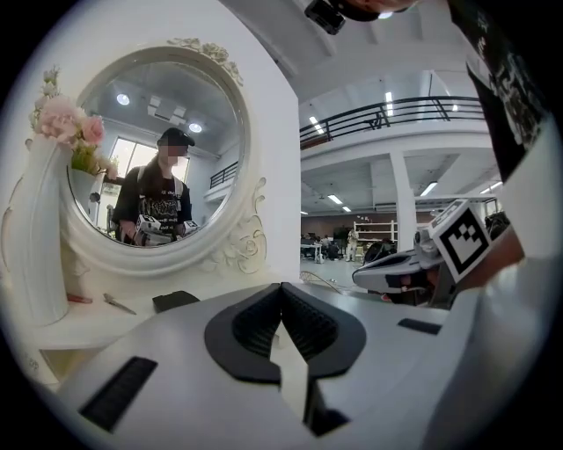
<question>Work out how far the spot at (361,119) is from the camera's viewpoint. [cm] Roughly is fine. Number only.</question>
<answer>231</answer>
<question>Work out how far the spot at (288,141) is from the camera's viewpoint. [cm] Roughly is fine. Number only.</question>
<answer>63</answer>
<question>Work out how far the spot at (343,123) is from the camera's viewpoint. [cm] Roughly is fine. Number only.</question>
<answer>256</answer>
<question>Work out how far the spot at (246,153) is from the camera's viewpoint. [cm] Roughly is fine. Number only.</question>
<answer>38</answer>
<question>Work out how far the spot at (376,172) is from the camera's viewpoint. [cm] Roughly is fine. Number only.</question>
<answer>265</answer>
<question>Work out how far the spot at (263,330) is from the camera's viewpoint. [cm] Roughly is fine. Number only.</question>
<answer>8</answer>
